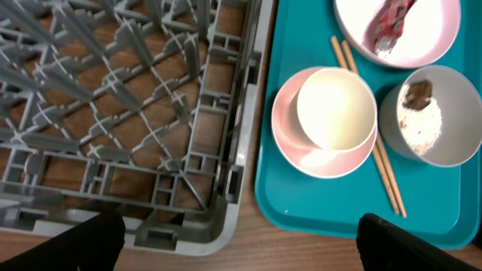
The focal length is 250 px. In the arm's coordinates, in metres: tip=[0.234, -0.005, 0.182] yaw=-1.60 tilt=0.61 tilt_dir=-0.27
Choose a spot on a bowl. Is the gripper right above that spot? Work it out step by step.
Bowl: pixel (457, 141)
Where the gripper would land: (216, 190)
Error right in the picture ≈ 0.303 m
Error up in the picture ≈ 0.058 m
Picture right, in the arm's axes = (cos(yaw), sin(yaw)) = (cos(-1.60), sin(-1.60)) = (-0.029, -1.000)
Picture up, in the arm's axes = (-sin(yaw), cos(yaw)) = (1.000, -0.029)
Move = error right × picture right + error up × picture up = 0.303 × (-0.029, -1.000) + 0.058 × (1.000, -0.029) = (0.049, -0.305) m
Goal = tip + move = (0.234, -0.005) + (0.049, -0.305) = (0.283, -0.310) m
Length of the move = √(0.049² + (-0.305)²) = 0.309 m
Lined up (within 0.02 m)? 0.309 ≥ 0.02, so no
